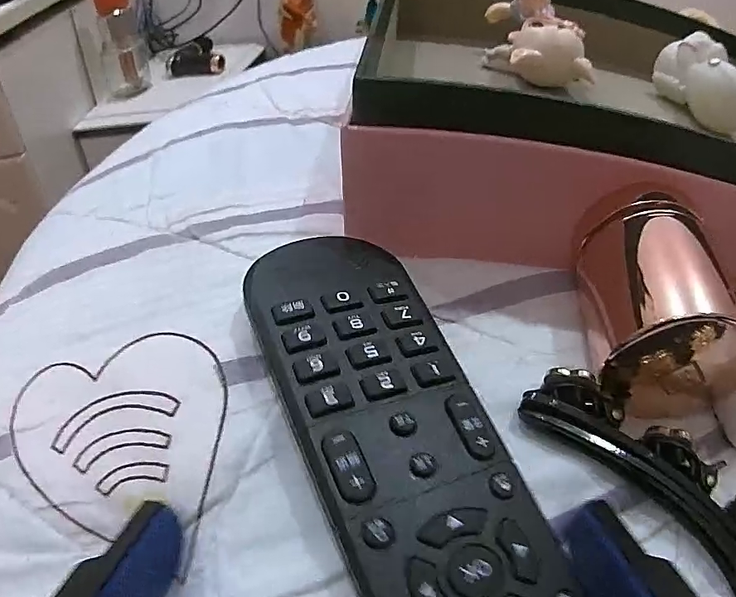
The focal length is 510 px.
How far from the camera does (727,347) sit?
10.3cm

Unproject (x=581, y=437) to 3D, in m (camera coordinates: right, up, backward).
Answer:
(0.051, -0.032, -0.111)

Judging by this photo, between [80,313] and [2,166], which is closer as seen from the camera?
[80,313]

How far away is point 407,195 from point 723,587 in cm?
13.7

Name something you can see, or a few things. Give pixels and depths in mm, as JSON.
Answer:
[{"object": "quilt", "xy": [218, 179], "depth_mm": 188}, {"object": "black remote control", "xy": [425, 527], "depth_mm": 92}]

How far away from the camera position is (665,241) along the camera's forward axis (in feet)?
0.388

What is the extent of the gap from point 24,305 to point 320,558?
5.02 inches

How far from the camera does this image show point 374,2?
873mm

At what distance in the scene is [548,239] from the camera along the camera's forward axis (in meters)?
0.150

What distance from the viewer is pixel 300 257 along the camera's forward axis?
14.1cm

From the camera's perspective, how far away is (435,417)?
0.359 feet

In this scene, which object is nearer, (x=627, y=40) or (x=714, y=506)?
(x=714, y=506)

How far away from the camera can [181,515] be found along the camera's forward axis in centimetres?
10.0

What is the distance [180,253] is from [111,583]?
0.360ft

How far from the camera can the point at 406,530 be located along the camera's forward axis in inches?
3.59

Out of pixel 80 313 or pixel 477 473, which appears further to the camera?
pixel 80 313

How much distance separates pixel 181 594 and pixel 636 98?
13.11 inches

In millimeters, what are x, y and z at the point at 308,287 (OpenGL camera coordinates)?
(-15, 3, -133)
